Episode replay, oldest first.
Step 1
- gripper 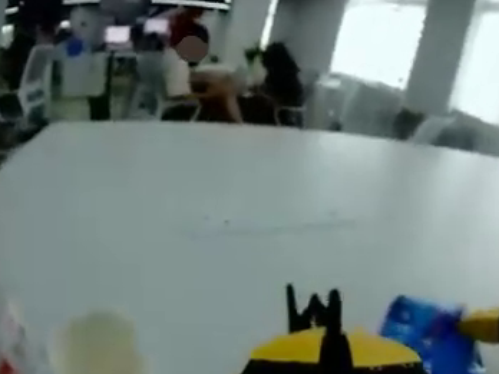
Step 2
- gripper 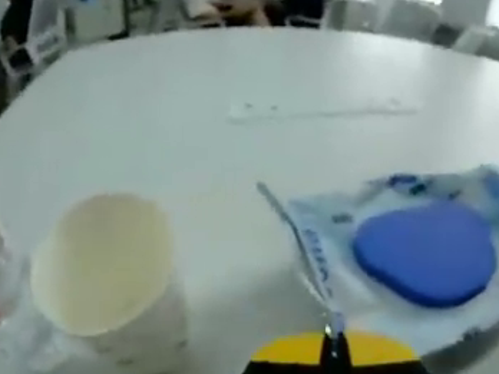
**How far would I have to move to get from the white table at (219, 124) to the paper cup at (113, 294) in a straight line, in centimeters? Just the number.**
27.5

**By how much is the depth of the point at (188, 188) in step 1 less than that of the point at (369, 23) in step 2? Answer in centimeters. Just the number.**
174.2

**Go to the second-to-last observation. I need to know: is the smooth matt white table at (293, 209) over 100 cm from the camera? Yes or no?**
No.

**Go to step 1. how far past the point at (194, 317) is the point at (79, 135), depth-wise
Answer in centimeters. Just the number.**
46.4

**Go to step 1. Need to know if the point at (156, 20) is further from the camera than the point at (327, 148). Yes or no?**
Yes.

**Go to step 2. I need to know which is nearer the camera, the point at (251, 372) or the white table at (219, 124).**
point at (251, 372)

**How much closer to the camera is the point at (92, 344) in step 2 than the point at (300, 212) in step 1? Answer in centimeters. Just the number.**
42.3

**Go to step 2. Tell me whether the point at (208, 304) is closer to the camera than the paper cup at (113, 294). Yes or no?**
No.

